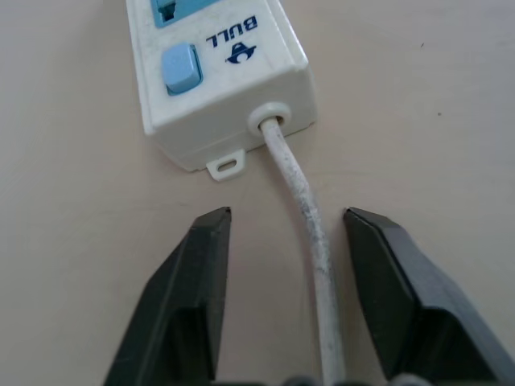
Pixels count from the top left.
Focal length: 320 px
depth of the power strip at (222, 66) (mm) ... 102
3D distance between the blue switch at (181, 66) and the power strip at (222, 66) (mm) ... 13
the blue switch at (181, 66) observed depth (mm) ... 102
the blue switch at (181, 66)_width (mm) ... 12
